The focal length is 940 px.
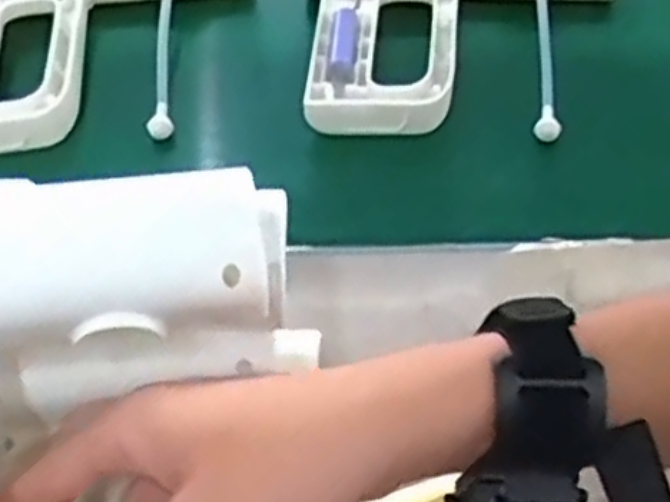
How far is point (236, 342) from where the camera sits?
0.368 metres

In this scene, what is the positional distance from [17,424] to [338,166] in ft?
0.862

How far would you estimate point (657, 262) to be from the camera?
1.603 feet

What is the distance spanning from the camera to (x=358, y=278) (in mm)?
478

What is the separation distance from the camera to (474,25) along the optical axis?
583mm

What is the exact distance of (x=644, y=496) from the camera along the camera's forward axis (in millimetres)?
300

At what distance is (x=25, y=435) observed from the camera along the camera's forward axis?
0.376m

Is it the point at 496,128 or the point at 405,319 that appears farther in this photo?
the point at 496,128

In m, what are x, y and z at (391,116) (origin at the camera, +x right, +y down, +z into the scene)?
(0.033, -0.078, 0.550)

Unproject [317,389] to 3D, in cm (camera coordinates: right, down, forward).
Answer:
(-0.6, 4.4, 29.7)

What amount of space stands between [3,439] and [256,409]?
138 mm

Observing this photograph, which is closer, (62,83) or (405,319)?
(405,319)

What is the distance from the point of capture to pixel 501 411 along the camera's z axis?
11.30 inches

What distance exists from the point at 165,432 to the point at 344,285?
19.9cm

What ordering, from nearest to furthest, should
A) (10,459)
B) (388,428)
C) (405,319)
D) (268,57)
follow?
(388,428) < (10,459) < (405,319) < (268,57)

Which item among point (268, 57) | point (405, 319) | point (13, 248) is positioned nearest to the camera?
point (13, 248)

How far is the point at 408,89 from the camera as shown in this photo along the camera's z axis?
0.548 meters

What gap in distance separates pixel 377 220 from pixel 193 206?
0.242m

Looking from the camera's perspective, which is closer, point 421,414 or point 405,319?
point 421,414

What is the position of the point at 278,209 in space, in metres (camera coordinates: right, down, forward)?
(-0.022, -0.016, 0.367)

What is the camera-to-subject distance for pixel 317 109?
1.791ft

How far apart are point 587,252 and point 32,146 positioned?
322mm

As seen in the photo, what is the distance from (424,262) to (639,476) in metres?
0.203
